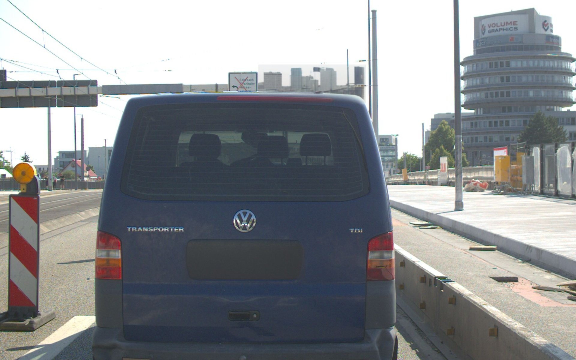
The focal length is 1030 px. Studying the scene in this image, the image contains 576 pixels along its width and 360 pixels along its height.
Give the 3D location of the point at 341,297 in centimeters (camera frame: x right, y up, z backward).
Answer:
(31, -68, -580)

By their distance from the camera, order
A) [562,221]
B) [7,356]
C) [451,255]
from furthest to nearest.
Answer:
1. [562,221]
2. [451,255]
3. [7,356]

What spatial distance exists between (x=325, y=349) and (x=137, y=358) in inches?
41.4

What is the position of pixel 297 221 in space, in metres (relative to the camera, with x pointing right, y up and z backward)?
(0.07, -0.26, -5.84)

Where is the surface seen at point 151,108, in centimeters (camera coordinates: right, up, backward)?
(-78, 39, -598)

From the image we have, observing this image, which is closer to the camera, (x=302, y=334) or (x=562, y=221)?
(x=302, y=334)

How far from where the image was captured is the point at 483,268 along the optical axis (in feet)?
49.1

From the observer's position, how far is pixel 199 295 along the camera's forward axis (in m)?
5.80

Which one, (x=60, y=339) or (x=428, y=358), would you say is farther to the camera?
(x=60, y=339)

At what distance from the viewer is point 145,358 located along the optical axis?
224 inches

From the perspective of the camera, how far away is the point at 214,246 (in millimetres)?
5798

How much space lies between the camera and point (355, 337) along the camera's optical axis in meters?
5.79

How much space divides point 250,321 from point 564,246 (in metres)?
11.7

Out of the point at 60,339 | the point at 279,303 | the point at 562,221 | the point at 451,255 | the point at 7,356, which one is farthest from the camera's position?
the point at 562,221

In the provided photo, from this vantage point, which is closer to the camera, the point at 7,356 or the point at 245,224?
the point at 245,224

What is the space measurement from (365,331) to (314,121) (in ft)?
4.01

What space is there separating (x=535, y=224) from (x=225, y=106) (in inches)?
669

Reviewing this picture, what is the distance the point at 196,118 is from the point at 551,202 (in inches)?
1036

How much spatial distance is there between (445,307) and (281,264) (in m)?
3.36

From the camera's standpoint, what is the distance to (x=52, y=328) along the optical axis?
927 centimetres

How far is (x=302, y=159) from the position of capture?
5836 millimetres

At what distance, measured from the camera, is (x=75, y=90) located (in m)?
77.4

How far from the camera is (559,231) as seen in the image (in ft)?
64.7
